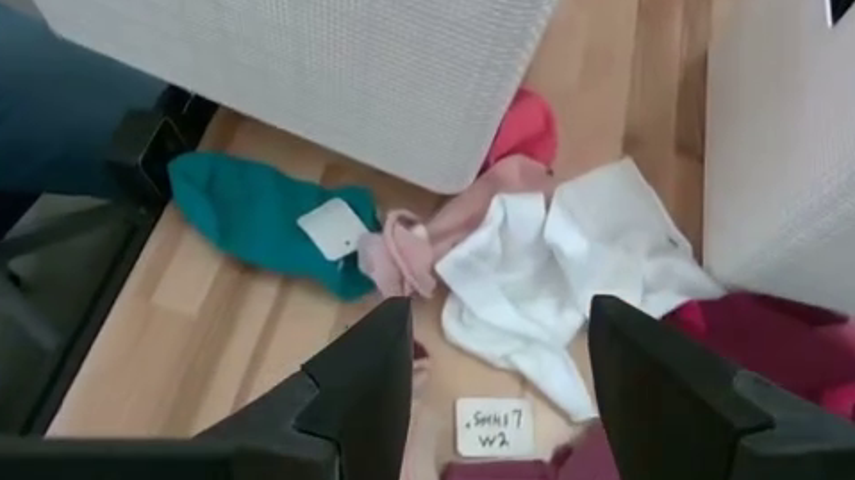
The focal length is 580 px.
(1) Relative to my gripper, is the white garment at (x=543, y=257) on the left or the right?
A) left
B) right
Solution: B
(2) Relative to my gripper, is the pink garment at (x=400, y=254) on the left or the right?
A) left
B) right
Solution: A
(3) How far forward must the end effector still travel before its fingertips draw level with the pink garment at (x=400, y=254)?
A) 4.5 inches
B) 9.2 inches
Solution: B
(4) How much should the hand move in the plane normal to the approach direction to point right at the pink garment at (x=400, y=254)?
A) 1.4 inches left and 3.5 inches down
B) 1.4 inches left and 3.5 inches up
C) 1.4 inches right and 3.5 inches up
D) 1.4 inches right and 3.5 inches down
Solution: A
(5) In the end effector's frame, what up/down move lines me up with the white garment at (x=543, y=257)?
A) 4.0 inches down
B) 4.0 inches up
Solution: A
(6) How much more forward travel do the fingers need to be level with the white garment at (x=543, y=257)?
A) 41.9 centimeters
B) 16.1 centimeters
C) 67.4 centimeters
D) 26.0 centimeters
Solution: D
